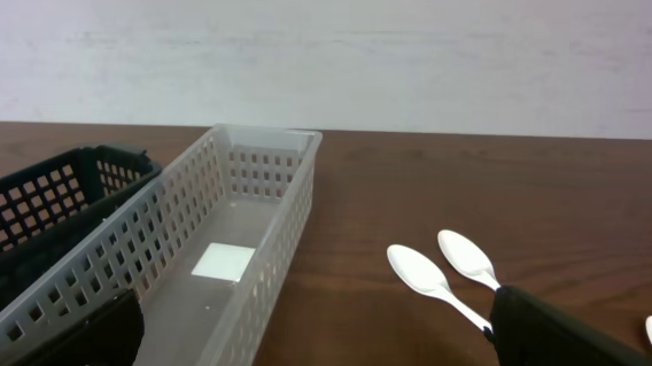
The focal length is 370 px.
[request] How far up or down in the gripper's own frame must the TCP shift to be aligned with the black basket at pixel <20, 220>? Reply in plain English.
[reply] In the gripper frame, the vertical correction needed to align with the black basket at pixel <20, 220> is 10.8 cm down.
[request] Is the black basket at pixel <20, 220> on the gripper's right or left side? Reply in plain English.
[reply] Compared with the jaws, the black basket at pixel <20, 220> is off to the left.
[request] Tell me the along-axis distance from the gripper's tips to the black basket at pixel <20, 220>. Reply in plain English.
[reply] For the fingertips to be even with the black basket at pixel <20, 220>, the arm must advance 22.7 cm.
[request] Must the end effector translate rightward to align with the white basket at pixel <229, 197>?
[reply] No.
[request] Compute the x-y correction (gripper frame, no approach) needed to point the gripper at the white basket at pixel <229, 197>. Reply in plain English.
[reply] The alignment correction needed for the white basket at pixel <229, 197> in the gripper's frame is 9.6 cm left and 12.9 cm down.
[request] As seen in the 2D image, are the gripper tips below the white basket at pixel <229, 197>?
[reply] Yes.
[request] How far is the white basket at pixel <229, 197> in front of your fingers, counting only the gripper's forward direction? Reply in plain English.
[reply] For the fingertips to be even with the white basket at pixel <229, 197>, the arm must advance 31.8 cm.
